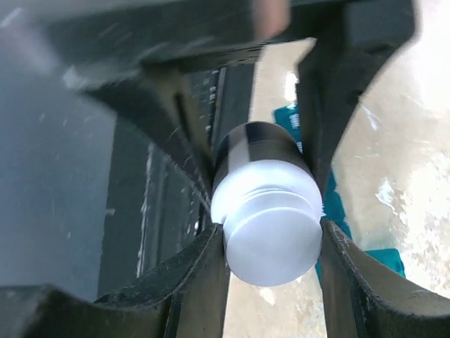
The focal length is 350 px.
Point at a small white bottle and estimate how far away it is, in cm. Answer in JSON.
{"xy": [266, 199], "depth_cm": 13.1}
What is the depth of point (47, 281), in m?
0.412
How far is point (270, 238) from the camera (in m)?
0.133
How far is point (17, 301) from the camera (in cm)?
3.4
